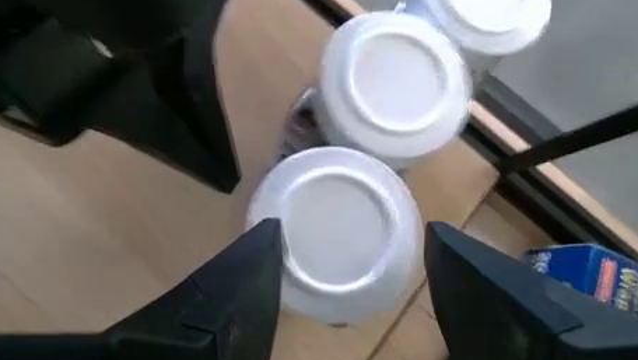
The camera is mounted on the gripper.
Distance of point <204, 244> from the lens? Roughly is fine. Close to 21 centimeters.
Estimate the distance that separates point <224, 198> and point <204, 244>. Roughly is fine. I get 2 centimeters.
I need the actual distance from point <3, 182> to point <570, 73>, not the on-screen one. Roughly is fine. I get 145 centimeters.
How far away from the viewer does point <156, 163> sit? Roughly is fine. The depth is 21 centimeters.
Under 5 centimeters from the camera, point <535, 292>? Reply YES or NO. NO
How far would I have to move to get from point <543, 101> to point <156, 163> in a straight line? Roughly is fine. approx 130 centimeters
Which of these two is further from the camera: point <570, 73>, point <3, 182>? Point <570, 73> sits farther back.
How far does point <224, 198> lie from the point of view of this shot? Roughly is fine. 22 centimeters or so.
